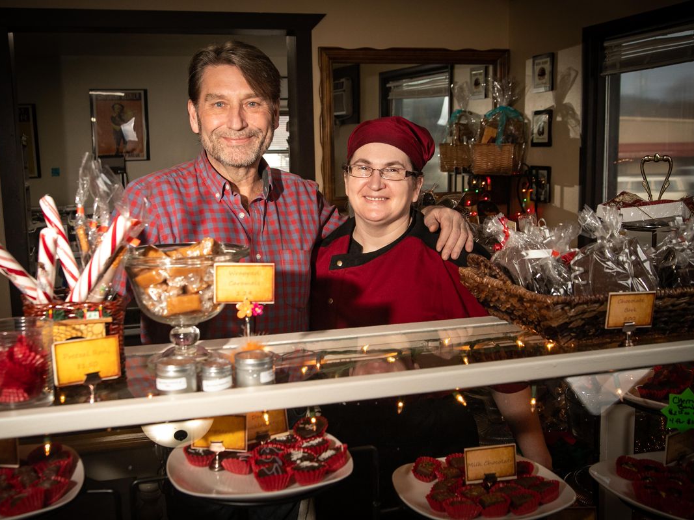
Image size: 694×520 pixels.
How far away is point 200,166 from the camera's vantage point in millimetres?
1989

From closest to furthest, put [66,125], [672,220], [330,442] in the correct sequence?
1. [330,442]
2. [672,220]
3. [66,125]

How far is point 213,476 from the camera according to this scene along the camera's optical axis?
1174 millimetres

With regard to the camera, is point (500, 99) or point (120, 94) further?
point (120, 94)

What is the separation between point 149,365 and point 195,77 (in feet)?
3.59

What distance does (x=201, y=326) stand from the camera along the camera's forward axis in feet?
5.99

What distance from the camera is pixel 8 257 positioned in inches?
43.8

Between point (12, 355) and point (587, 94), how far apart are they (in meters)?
3.67

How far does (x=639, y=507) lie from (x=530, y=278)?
529mm

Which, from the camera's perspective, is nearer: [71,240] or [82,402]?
[82,402]

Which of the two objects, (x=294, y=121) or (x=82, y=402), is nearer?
(x=82, y=402)

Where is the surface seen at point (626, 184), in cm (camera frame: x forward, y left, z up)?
(387, -163, 44)

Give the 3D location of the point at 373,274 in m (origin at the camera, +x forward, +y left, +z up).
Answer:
(1.91, -0.07, -0.04)

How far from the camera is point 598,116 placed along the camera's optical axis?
3.92m

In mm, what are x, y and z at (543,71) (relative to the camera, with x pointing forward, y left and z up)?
(4310, -1278, 1229)

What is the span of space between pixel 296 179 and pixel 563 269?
1.05 m

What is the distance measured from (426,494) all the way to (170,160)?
7102 mm

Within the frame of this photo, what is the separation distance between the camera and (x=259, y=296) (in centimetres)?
115

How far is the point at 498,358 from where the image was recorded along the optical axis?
4.05 feet

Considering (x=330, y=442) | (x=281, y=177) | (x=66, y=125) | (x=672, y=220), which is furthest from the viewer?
(x=66, y=125)

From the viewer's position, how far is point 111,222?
1.24m

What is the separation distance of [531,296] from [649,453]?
50 centimetres

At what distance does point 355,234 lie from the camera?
2.02m
